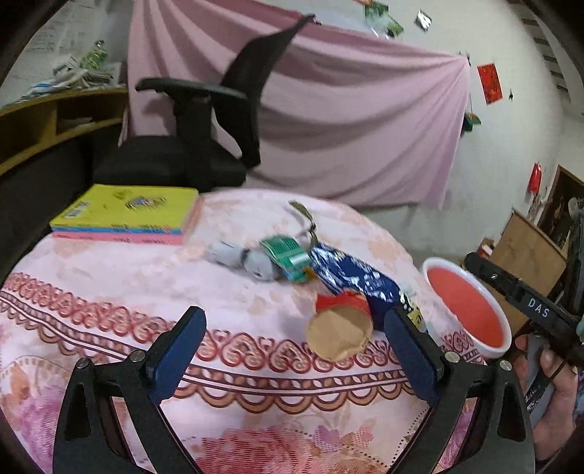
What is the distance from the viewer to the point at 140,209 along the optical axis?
241 millimetres

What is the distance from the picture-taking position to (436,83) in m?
0.846

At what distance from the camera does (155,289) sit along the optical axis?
0.528ft

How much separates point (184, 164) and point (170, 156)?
14.4 cm

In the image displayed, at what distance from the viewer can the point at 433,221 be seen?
1493 millimetres

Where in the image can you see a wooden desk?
(54, 120)

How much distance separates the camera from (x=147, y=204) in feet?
0.844

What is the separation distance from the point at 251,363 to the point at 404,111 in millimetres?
1307

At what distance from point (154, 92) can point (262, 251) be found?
0.959 meters

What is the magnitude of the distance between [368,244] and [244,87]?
50.8 cm

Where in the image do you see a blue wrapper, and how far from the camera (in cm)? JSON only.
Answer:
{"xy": [350, 276], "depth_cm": 18.6}

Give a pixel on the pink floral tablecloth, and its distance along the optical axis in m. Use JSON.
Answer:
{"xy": [109, 287], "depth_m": 0.143}

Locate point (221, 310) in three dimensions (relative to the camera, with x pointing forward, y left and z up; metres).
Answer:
(0.167, 0.057, -0.051)

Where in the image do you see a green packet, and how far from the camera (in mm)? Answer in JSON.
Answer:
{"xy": [287, 255], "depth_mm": 211}

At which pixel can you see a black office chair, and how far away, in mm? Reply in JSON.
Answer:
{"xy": [197, 138], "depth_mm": 390}

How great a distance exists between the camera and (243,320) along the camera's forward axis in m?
0.164

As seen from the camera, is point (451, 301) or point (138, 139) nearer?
point (451, 301)

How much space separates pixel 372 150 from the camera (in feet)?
3.449

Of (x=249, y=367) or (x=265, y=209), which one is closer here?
(x=249, y=367)

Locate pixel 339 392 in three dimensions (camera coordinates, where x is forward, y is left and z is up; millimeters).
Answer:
(131, -32, -103)

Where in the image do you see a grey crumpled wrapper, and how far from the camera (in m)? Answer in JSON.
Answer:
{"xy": [240, 257], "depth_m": 0.202}

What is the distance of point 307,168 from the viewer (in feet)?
3.454
